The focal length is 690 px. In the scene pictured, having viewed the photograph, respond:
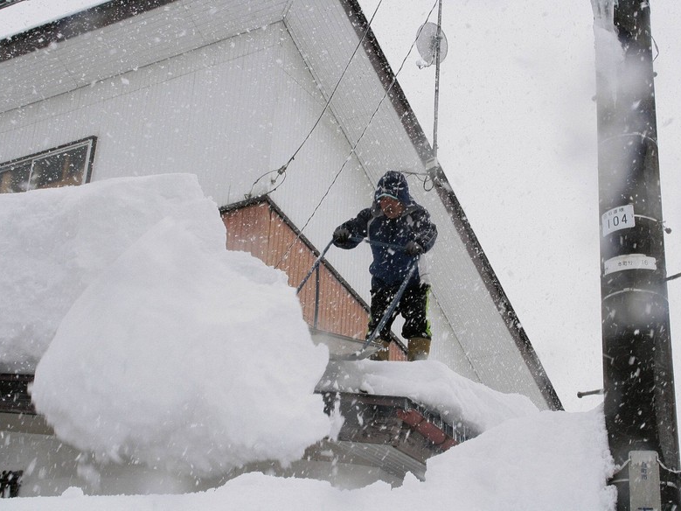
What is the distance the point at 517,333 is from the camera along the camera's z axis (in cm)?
1128

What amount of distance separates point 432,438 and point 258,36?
518 centimetres

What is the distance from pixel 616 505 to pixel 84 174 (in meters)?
7.00

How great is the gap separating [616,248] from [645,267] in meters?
0.14

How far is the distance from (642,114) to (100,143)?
6648 mm

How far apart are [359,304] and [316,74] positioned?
9.15 feet

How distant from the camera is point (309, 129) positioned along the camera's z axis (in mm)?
7844

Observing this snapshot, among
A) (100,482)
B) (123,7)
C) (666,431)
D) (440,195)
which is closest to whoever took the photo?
(666,431)

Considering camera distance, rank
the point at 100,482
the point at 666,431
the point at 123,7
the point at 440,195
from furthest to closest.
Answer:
the point at 440,195 > the point at 123,7 > the point at 100,482 > the point at 666,431

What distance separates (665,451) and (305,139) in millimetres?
5629

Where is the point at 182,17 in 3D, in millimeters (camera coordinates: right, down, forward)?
(-1716, -2574, 7503)

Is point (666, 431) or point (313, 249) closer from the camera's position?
point (666, 431)

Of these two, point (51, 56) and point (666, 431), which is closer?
point (666, 431)

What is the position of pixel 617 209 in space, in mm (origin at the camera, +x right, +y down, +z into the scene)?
(1213, -201, 3025)

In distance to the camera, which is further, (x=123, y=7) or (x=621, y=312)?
(x=123, y=7)

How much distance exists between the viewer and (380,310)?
212 inches

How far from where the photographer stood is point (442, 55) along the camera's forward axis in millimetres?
9122

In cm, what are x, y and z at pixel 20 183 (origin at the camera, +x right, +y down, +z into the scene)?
(-403, -91, 873)

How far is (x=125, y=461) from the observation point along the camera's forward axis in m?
3.30

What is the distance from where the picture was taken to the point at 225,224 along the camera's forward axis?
674 centimetres

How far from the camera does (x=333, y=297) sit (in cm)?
776

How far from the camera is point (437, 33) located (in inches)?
357

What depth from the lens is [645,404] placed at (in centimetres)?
271
